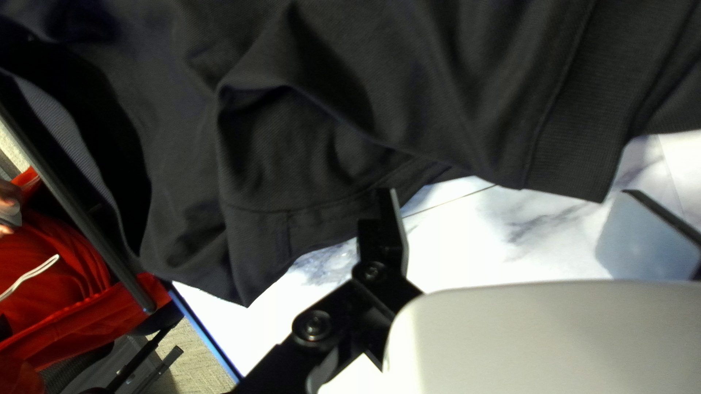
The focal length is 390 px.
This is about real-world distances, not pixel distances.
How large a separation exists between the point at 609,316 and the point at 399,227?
58mm

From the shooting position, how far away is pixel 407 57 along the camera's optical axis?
0.155m

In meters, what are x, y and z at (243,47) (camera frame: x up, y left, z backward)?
(0.067, 0.044, -0.172)

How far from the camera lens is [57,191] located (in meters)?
0.272

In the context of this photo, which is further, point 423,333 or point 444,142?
point 444,142

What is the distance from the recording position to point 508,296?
7.5cm

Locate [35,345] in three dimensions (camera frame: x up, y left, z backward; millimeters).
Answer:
(-264, 550, -691)

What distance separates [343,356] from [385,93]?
0.106 meters

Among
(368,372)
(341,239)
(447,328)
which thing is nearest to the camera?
(447,328)

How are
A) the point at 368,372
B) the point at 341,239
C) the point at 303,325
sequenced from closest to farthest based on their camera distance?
the point at 303,325
the point at 341,239
the point at 368,372

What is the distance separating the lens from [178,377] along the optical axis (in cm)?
194.7

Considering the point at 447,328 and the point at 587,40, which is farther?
the point at 587,40

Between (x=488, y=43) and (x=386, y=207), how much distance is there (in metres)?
0.074

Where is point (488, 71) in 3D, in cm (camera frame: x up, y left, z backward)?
(4.9, -5.6, -14.7)

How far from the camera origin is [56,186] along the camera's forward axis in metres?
0.270

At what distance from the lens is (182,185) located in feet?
0.650

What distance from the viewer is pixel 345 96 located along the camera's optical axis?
159mm

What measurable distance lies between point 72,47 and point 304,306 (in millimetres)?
207

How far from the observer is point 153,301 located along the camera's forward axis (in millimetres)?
305

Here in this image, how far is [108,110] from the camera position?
0.225 metres

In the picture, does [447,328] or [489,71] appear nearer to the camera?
[447,328]

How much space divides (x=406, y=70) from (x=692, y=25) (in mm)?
98

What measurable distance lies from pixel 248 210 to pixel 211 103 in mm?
56
